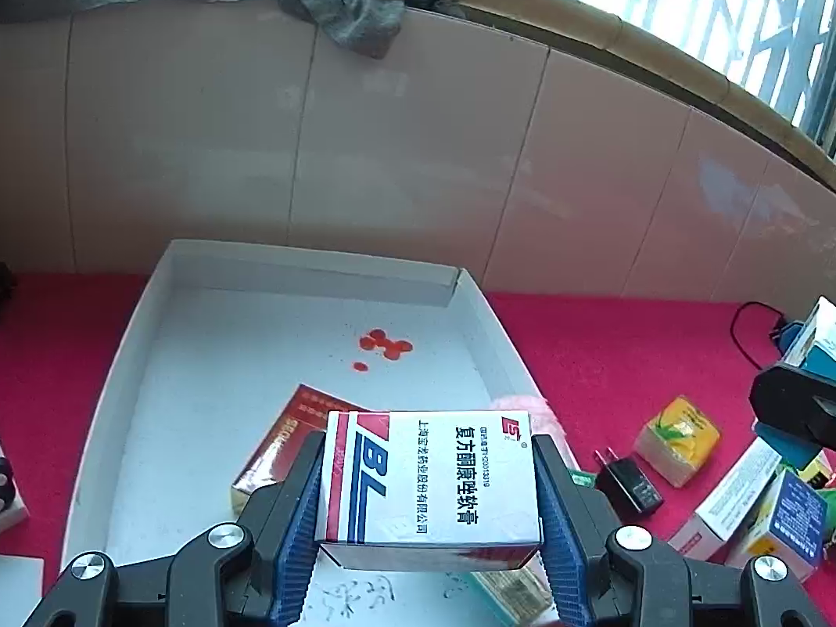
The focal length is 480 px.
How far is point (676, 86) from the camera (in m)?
0.463
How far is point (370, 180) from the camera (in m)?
0.390
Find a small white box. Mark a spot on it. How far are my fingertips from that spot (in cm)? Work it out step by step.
Where the fingertips would meet: at (426, 459), depth: about 13.1 cm
Small white box: at (417, 490), depth: about 9.9 cm
Ahead = object depth - fingertip depth = 9.9 - 13.1 = -3.2 cm
Right of the fingertips: about -0.2 cm
Down from the fingertips: about -0.1 cm
Straight-line distance = sqrt(ahead^2 + right^2 + down^2) = sqrt((-3.2)^2 + (-0.2)^2 + (-0.1)^2) = 3.2 cm
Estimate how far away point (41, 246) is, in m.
0.315
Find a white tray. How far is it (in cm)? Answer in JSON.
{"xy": [230, 324], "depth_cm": 34.1}
